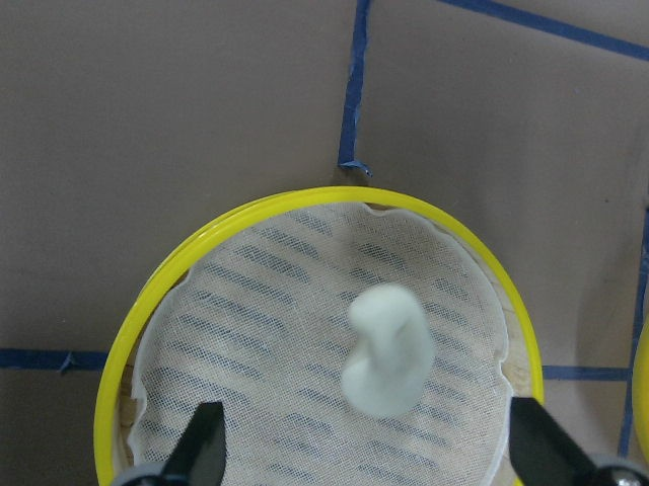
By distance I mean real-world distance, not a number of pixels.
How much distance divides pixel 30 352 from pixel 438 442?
0.226m

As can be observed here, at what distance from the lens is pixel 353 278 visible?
255 millimetres

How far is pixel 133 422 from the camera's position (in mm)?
214

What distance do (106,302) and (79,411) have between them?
0.193 ft

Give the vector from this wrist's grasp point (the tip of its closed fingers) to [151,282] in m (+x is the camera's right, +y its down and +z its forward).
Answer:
(-0.087, -0.041, 0.038)

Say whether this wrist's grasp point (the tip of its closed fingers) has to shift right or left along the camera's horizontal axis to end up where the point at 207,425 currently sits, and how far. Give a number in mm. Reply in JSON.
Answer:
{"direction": "left", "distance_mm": 46}

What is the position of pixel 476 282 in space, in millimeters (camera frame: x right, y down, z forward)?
(84, 21, 265)

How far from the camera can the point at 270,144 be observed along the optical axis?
0.268 meters

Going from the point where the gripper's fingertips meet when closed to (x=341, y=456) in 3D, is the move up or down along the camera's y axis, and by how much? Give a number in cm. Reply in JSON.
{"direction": "down", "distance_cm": 5.9}

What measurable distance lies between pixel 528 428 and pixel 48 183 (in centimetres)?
23.9

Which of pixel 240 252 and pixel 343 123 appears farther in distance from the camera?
pixel 343 123

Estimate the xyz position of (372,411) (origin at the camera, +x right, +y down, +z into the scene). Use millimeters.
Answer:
(25, 93, 263)

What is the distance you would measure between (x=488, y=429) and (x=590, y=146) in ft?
0.685

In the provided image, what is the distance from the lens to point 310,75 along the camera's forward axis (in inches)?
10.76

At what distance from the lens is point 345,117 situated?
280 mm

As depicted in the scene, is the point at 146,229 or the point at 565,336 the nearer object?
the point at 146,229

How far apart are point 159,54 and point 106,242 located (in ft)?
0.341

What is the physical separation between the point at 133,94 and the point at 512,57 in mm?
238

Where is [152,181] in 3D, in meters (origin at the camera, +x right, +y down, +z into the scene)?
(-0.093, -0.034, 0.251)

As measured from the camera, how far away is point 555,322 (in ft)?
1.079

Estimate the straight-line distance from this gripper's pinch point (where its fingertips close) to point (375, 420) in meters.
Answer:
0.112

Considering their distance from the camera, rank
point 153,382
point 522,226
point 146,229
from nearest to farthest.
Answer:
point 153,382
point 146,229
point 522,226

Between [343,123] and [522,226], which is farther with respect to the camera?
[522,226]

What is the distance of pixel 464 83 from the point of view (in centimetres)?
30.2

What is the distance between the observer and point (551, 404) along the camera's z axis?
330 mm

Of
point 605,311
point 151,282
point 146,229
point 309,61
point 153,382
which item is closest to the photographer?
point 151,282

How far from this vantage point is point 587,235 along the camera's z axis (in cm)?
33.4
